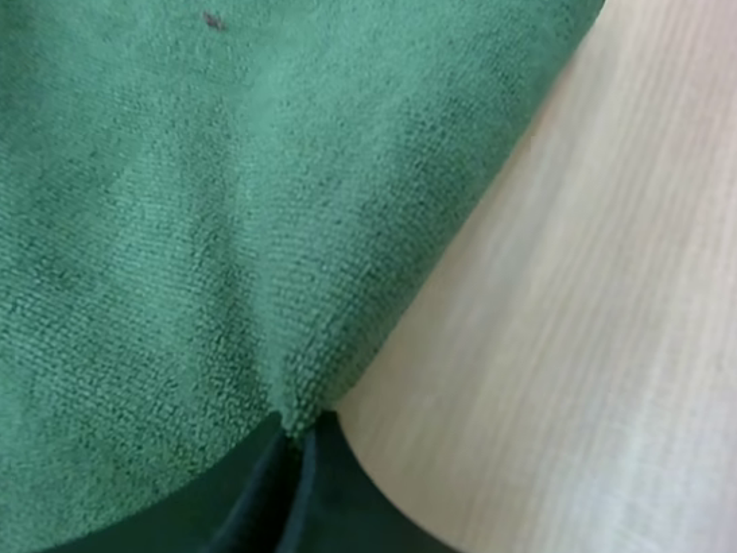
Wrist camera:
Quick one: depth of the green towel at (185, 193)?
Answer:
That's 165 mm.
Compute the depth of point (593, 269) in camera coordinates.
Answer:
160 mm from the camera.
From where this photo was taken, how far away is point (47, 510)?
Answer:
About 140 mm.
